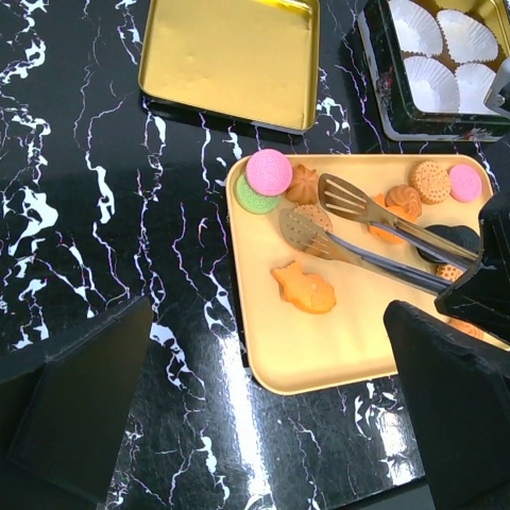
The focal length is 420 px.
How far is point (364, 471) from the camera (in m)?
0.369
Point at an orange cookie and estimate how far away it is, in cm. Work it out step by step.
Pixel: (429, 180)
Edge pixels: (418, 164), (443, 199)
Apparent span = √((443 − 418)² + (199 − 164)²) = 43 px
Physical span ≈ 4.6 cm
Distance from the camera = focal length × physical span / apparent span = 420 × 4.6 / 43 = 44.9 cm
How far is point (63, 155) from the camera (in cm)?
35.5
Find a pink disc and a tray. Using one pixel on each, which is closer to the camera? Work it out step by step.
Pink disc: at (269, 169), depth ≈ 38.6 cm
Tray: at (238, 58), depth ≈ 42.7 cm
Depths: 38.6 < 42.7
Closer: pink disc
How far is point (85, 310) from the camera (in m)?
0.332
